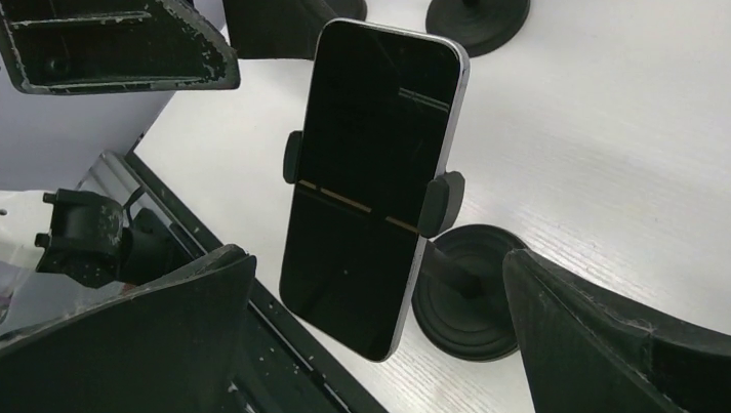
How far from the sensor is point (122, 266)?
1.659 feet

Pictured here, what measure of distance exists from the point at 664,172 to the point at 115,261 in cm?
52.9

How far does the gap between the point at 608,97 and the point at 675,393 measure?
37.2cm

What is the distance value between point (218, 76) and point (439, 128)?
81 mm

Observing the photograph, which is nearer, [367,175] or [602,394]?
[602,394]

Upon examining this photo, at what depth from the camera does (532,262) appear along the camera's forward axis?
0.12m

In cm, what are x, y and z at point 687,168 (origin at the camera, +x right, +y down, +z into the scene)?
(24.5, -2.9, 32.3)

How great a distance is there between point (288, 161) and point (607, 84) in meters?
0.31

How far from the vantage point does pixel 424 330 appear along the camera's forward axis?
0.37 metres

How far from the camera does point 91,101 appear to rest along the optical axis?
2.284 ft

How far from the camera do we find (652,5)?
0.38 m

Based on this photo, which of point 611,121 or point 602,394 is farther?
point 611,121

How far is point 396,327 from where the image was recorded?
200 millimetres

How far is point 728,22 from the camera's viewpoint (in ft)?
1.12

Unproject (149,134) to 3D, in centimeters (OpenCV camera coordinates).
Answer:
(-34.0, -11.3, 70.7)

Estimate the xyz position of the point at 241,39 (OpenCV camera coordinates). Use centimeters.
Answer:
(-6.5, -8.8, 23.4)

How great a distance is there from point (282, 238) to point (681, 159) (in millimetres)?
381

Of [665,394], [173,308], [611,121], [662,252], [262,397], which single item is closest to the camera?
[665,394]

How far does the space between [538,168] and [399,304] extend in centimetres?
24.2

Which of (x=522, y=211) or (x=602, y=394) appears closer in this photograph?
(x=602, y=394)

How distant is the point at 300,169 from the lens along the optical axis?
211mm

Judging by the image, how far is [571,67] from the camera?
39.7cm

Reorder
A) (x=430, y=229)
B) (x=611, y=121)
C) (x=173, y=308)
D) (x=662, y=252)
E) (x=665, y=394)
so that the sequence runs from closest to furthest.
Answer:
(x=665, y=394) < (x=173, y=308) < (x=430, y=229) < (x=662, y=252) < (x=611, y=121)
